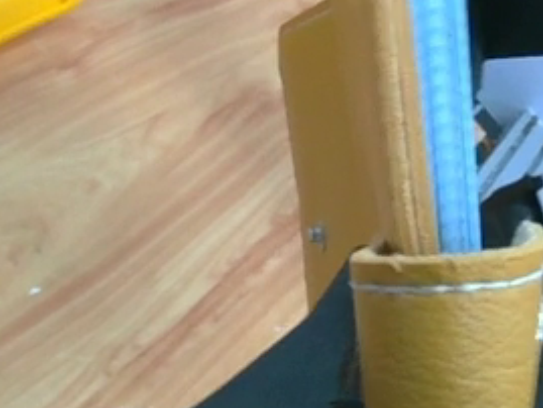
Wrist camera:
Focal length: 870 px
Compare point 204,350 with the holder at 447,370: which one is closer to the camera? the holder at 447,370
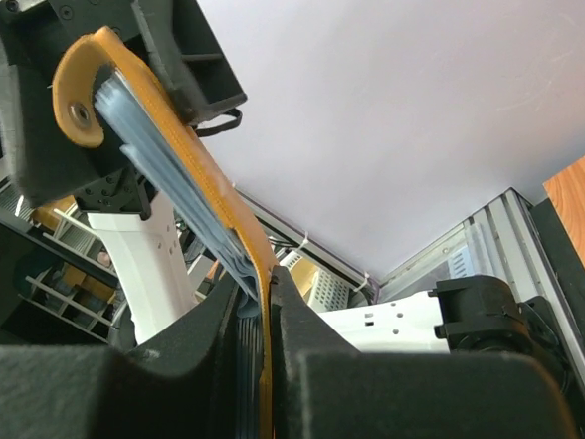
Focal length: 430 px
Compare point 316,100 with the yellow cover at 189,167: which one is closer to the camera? the yellow cover at 189,167
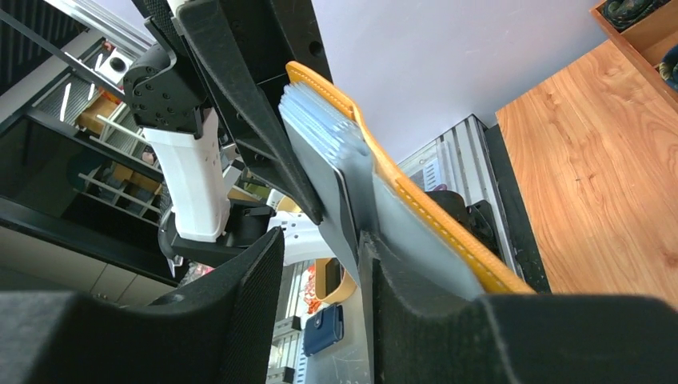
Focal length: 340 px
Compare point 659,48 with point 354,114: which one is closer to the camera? point 354,114
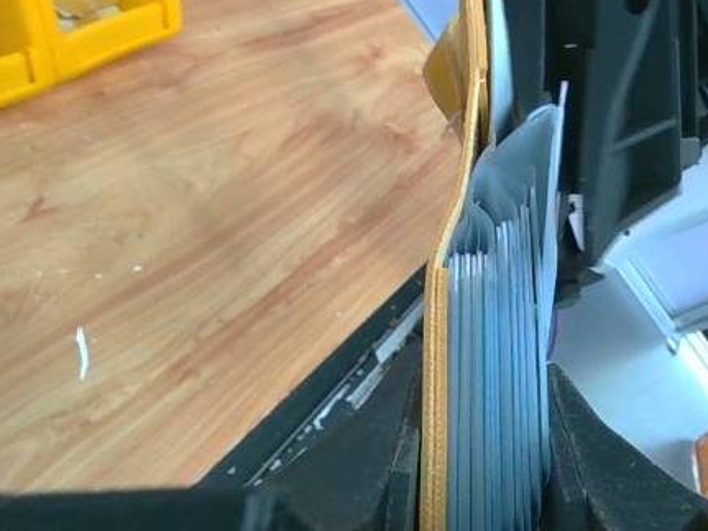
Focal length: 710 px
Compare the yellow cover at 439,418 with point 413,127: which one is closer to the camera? the yellow cover at 439,418
